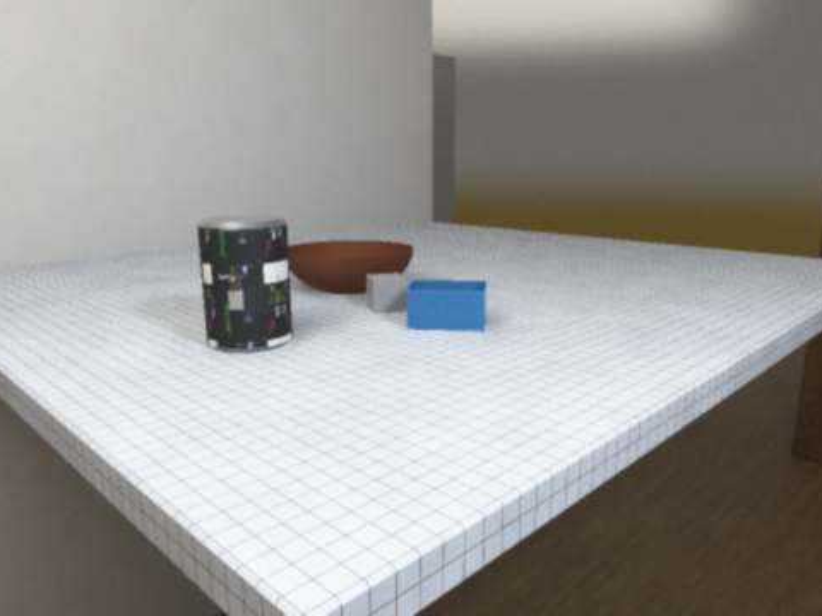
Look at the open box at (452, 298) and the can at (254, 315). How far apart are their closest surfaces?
11 centimeters.

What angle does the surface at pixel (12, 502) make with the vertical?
0°.

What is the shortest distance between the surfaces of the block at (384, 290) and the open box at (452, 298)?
2 centimeters.

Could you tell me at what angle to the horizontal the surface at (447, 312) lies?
90°.

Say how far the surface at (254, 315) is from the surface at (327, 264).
20 centimeters.

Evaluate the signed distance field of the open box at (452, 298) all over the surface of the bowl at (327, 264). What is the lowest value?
8 centimeters.

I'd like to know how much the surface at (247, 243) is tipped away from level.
90°.

